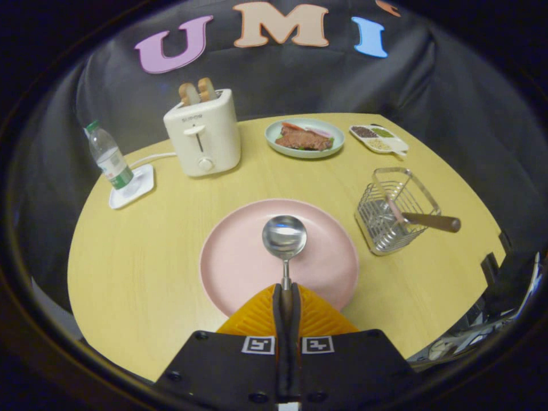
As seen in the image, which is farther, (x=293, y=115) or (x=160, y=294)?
(x=293, y=115)

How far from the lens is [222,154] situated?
12.77 inches

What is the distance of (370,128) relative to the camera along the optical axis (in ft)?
1.668

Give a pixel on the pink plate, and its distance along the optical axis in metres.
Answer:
(239,257), 0.241 metres

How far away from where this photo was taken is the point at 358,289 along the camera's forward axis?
0.205m

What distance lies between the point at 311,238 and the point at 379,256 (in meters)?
0.111

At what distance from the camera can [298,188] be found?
0.335m

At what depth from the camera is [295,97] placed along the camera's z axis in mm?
609

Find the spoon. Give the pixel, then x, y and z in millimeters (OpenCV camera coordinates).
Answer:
[284,242], at (9, 38, 162)

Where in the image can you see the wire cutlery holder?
[396, 211]

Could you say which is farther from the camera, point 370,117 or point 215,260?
point 370,117

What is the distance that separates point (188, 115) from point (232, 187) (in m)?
0.172

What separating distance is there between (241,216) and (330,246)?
13.6 centimetres

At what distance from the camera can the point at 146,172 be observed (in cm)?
38.1

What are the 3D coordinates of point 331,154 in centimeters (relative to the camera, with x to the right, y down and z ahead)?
(13.5, -14.1, 41.5)

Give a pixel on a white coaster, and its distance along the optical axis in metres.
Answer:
(133, 185), 0.344 metres

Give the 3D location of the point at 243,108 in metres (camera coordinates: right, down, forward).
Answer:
(-0.122, -0.421, 0.611)

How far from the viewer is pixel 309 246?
9.73 inches

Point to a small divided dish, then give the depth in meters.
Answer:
[379,140], 0.451 meters

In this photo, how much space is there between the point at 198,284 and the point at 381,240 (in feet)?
0.847

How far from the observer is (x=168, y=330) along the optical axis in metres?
0.168

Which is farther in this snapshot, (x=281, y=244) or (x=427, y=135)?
(x=427, y=135)

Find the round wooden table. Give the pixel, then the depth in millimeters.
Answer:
(148,262), 240 millimeters
